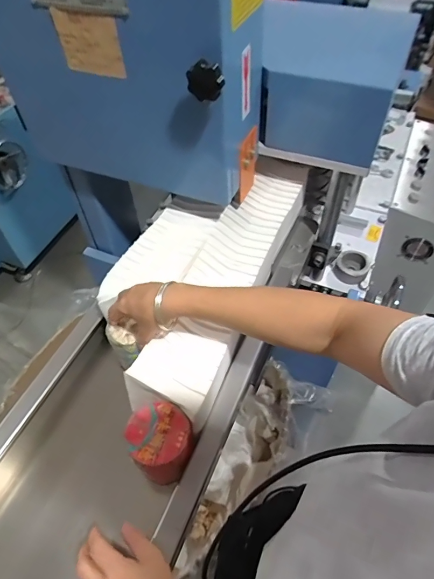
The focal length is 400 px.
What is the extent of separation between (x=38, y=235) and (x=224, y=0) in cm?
148.1

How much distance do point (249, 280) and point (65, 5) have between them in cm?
45.1

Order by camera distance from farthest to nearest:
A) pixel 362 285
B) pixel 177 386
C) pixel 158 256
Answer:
pixel 362 285 → pixel 158 256 → pixel 177 386

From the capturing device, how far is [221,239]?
70.5cm

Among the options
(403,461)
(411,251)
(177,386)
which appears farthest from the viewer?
(411,251)

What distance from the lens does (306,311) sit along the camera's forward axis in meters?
0.448

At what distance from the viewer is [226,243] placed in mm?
695

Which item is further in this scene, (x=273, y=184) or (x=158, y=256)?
(x=273, y=184)

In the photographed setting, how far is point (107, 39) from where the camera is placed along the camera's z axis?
0.525 m

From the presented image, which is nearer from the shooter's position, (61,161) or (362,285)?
(61,161)

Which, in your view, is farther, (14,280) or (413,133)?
(14,280)

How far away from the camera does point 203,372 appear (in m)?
0.549

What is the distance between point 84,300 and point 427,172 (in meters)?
1.056

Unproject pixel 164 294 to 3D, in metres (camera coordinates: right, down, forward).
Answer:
(-0.068, 0.007, 0.515)

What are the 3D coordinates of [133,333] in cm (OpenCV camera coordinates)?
(-12.9, 6.8, 61.2)

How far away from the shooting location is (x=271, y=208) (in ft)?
2.447

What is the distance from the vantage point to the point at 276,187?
788mm

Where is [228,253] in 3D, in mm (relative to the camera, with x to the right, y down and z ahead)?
(19, -62, 681)

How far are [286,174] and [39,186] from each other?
1.214 meters

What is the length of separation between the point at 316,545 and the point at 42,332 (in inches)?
67.55

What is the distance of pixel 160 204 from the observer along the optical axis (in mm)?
1120

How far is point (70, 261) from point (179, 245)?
1326 mm

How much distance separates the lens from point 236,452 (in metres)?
0.829
